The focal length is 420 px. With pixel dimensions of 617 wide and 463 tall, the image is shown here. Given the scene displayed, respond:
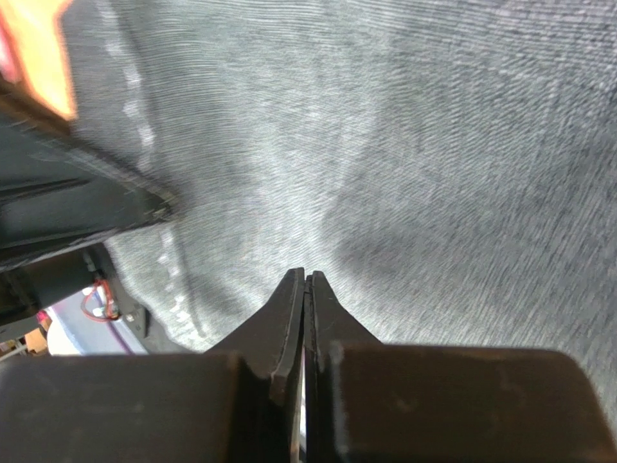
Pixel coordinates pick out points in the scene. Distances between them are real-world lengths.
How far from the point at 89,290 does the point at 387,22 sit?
451mm

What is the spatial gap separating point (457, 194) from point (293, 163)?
0.063 meters

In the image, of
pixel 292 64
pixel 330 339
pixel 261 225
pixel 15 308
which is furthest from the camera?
pixel 15 308

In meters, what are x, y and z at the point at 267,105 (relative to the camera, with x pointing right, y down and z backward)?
(-0.015, -0.047, -0.153)

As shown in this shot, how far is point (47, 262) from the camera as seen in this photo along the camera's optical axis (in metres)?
0.361

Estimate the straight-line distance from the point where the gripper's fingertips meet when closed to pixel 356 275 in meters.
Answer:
0.023

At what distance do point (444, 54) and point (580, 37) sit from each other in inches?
1.18

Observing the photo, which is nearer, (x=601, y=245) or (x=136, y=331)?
(x=601, y=245)

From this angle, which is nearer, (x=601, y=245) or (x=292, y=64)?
(x=601, y=245)

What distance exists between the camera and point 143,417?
0.102 ft

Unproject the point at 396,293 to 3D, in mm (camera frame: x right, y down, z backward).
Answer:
(32, 22, -150)

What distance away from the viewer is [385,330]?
163 mm

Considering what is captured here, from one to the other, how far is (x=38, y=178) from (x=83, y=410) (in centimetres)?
14.4

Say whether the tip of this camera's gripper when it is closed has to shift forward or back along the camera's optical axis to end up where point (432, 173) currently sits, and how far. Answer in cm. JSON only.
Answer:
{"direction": "back", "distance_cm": 2.7}

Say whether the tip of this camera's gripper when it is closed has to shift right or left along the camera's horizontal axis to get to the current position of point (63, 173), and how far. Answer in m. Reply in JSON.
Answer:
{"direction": "left", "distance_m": 0.087}

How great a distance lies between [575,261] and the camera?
10.8cm

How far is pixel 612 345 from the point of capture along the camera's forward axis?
110 mm

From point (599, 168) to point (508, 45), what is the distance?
0.035 metres

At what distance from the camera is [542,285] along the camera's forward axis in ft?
0.381

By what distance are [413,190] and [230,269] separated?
0.359 feet

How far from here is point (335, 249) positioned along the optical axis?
0.161 metres

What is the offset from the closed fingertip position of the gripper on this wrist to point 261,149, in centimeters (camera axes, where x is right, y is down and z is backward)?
(-1.6, -4.9, -1.5)

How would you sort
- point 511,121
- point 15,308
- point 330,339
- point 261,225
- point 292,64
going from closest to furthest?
1. point 330,339
2. point 511,121
3. point 292,64
4. point 261,225
5. point 15,308

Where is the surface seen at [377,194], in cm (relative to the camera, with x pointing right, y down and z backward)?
(2.3, -1.2, -13.7)

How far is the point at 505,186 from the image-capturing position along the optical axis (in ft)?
0.366

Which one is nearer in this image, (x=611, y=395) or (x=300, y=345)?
(x=300, y=345)

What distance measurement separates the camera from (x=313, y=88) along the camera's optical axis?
0.136 metres
